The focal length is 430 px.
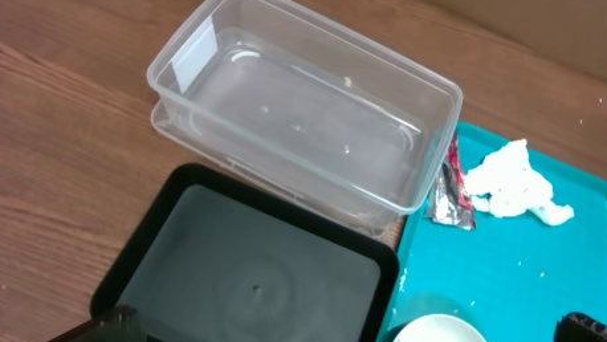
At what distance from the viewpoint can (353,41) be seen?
51.4 cm

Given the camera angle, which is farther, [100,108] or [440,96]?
[100,108]

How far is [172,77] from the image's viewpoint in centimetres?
49.5

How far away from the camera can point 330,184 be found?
17.58 inches

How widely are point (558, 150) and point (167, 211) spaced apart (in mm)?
544

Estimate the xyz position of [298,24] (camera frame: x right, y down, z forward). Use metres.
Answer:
(-0.004, -0.180, 0.535)

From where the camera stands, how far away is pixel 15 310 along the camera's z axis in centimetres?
44.5

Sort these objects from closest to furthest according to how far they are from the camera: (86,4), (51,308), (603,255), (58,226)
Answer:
(51,308), (58,226), (603,255), (86,4)

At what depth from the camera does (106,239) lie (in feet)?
1.583

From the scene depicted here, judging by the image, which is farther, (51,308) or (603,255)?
(603,255)

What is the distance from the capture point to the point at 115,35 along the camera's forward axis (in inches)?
23.40

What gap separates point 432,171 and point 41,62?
0.490m

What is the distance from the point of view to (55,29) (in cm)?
58.8

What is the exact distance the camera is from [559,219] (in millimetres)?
533

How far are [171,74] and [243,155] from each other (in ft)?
0.380

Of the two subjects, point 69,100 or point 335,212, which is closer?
point 335,212

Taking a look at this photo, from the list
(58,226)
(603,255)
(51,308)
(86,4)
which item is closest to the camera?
(51,308)

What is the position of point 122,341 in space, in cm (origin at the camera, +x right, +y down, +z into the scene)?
(-3.7, 3.5, 9.1)

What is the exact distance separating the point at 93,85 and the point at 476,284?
0.528m

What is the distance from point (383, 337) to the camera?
462 mm

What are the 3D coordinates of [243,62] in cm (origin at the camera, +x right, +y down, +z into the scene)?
(-7.9, -14.5, 59.3)

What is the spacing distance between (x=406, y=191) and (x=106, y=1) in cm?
47.7

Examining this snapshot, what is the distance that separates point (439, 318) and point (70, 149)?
1.492 feet
